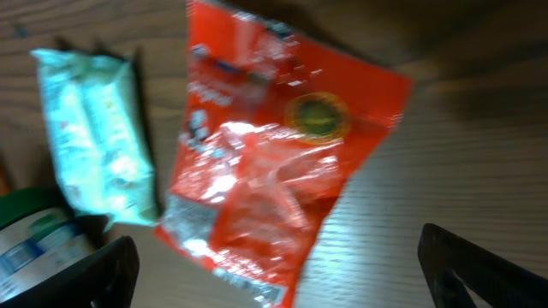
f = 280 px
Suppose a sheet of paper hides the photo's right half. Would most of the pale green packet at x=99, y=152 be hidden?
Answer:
no
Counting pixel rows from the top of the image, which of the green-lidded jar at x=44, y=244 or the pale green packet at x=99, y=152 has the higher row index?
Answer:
the green-lidded jar
